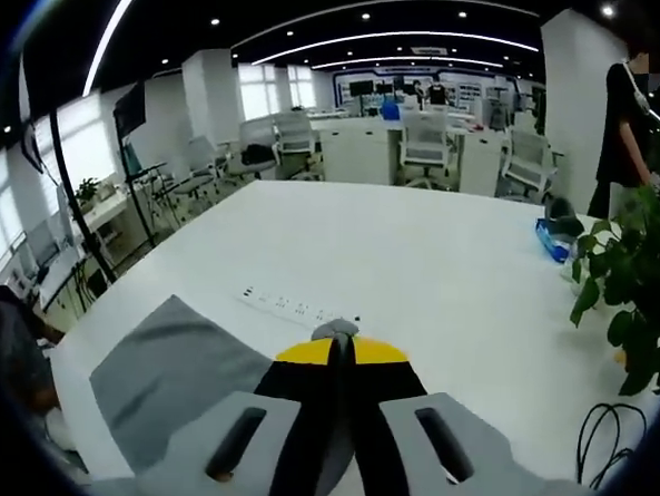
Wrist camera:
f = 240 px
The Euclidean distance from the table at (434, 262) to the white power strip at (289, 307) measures 31.3 centimeters.
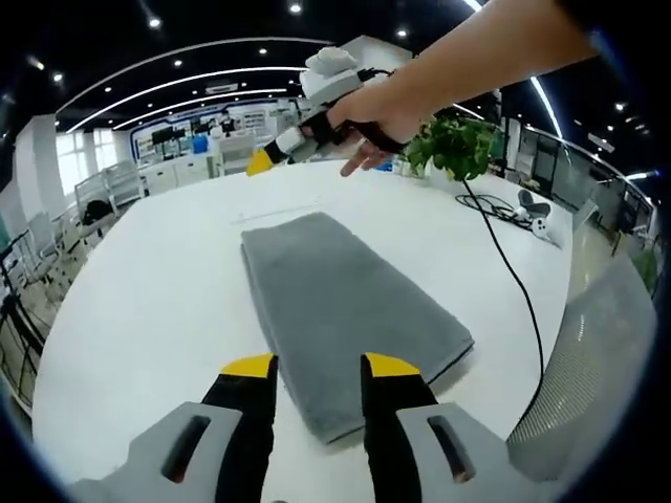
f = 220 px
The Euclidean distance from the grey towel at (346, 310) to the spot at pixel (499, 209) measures 73.9 centimeters.
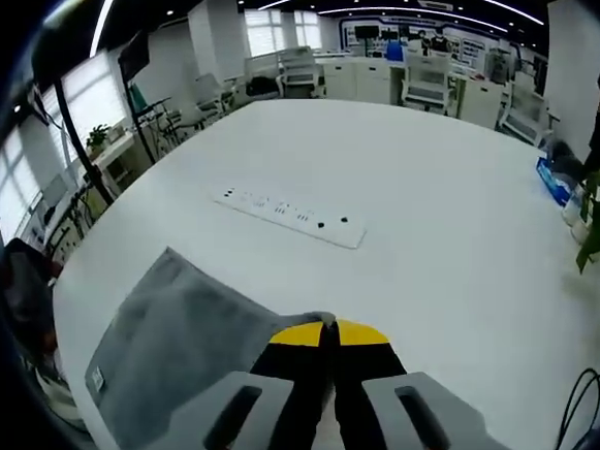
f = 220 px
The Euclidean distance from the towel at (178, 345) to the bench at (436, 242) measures 36.9 centimeters.
